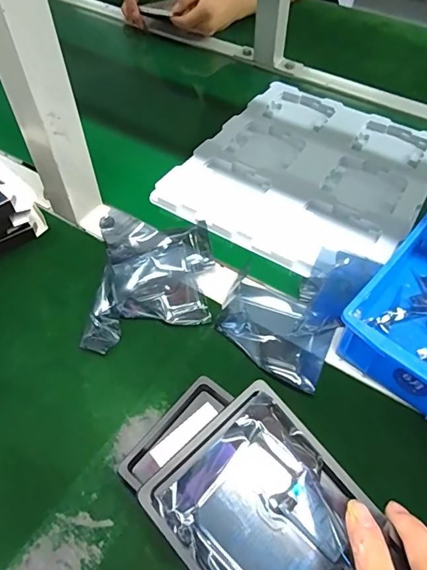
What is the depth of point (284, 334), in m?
0.387
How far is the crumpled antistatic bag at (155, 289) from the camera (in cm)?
40.9
